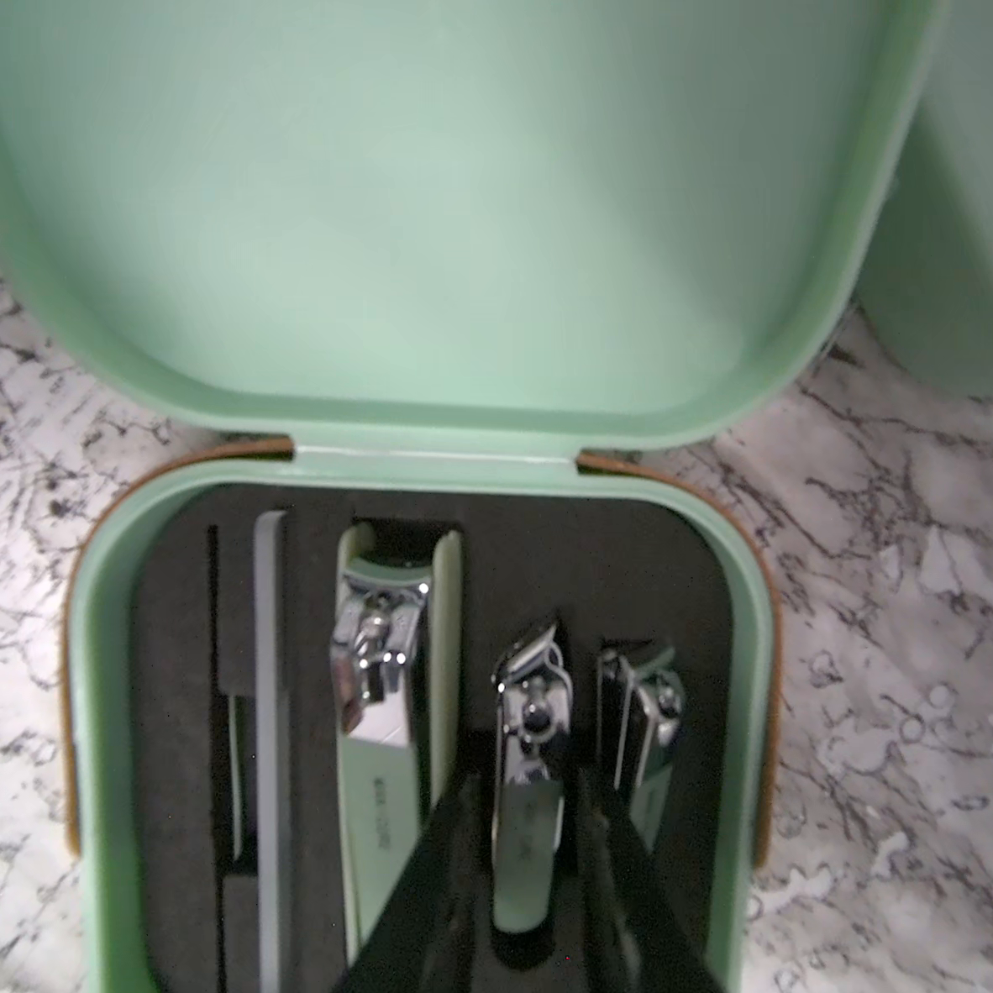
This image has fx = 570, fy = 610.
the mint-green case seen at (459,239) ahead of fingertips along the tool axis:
9 millimeters.
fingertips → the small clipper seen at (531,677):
23 millimeters.
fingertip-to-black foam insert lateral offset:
12 millimeters right.
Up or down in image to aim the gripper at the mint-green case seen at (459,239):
Up.
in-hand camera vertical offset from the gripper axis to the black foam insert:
36 millimeters up.
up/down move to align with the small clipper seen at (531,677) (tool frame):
22 millimeters up.
